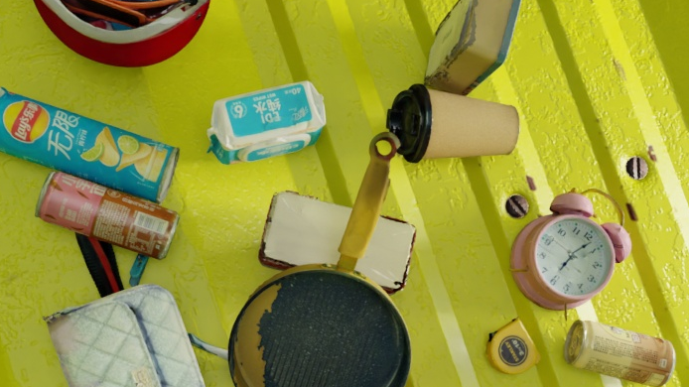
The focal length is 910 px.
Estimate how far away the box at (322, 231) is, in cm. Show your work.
Edge pixels: (264, 225), (411, 258)
Real span across the line of sight ≈ 16.9 cm
Apparent span = √((411 − 264)² + (258 − 225)²) = 151 px
Depth = focal length × real span ÷ apparent span = 910 × 16.9 ÷ 151 = 101.8 cm
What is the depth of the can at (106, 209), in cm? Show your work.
Edge pixels: (40, 193), (174, 237)
Real span across the line of sight ≈ 15.5 cm
Apparent span = √((174 − 40)² + (237 − 193)²) = 141 px
Depth = focal length × real span ÷ apparent span = 910 × 15.5 ÷ 141 = 100.0 cm
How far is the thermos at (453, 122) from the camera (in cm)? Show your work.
Edge pixels: (386, 122), (519, 122)
Real span across the line of sight ≈ 15.8 cm
Apparent span = 519 − 386 = 133 px
Depth = focal length × real span ÷ apparent span = 910 × 15.8 ÷ 133 = 108.1 cm
